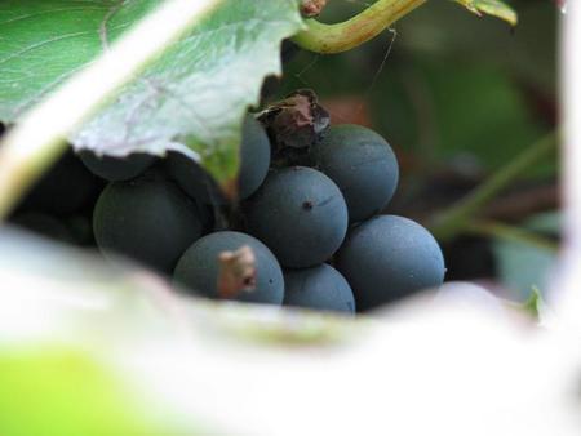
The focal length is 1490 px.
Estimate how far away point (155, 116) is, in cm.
20.4
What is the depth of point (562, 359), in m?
0.15
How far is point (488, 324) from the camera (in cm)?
14.7
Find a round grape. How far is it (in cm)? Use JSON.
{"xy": [208, 267], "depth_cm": 21.0}
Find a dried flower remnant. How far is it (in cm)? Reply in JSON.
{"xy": [236, 272], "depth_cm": 20.4}
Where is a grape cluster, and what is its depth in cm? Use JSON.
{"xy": [266, 216], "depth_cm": 22.1}
